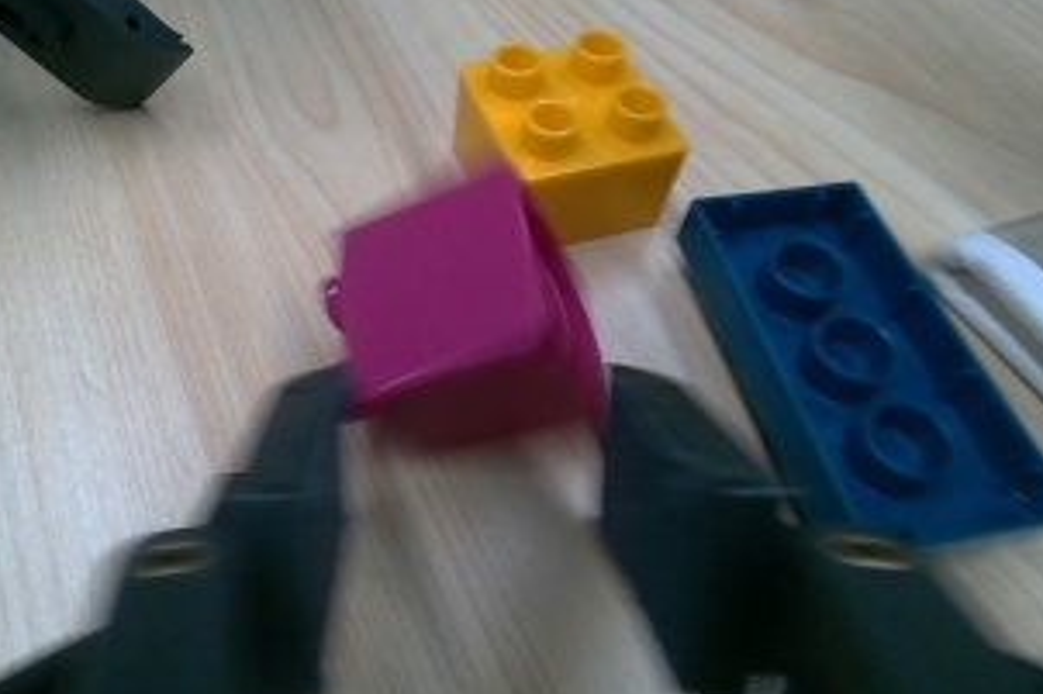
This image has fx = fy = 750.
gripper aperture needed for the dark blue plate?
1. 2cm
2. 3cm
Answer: 2
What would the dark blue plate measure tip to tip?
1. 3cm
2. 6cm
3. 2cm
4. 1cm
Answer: 2
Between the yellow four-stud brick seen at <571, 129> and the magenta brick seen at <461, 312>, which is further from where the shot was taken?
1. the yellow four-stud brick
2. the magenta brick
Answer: 1
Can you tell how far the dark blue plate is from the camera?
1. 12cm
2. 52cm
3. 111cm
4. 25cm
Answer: 1
